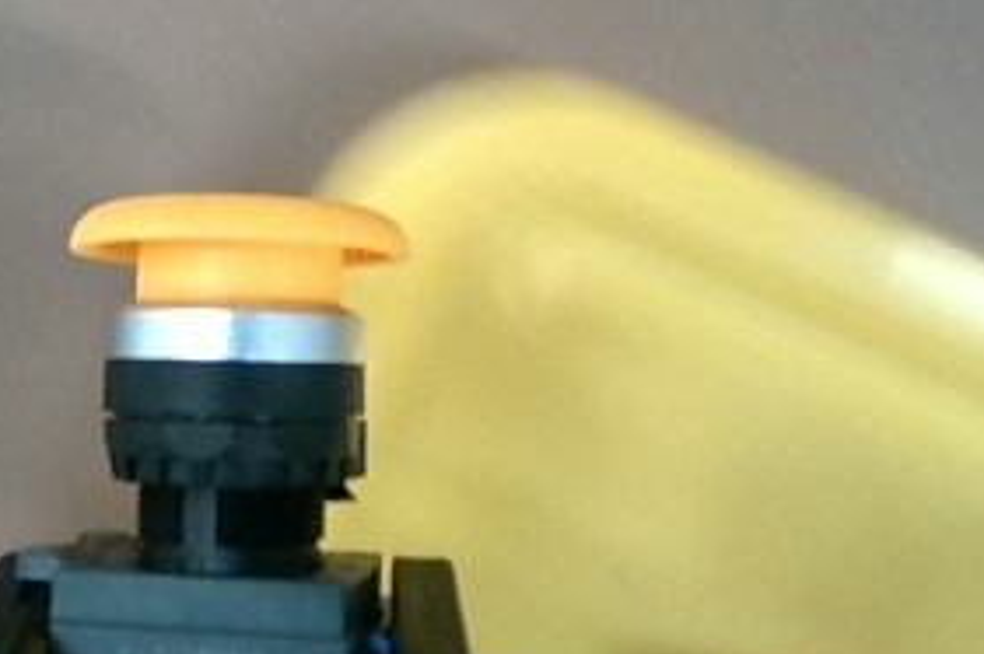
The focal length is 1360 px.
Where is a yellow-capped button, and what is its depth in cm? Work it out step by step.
Pixel: (197, 250)
Endpoints: (71, 244), (400, 255)
Size in the image = √((400 - 71)² + (255 - 244)²) = 329 px
True size ≈ 3.7 cm
Distance = focal length × true size / size in the image = 1360 × 3.7 / 329 = 15.3 cm
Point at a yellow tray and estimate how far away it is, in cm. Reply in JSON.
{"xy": [719, 424], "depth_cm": 23.6}
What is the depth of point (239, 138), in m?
0.235
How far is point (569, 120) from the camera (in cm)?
20.6
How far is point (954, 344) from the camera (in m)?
0.229
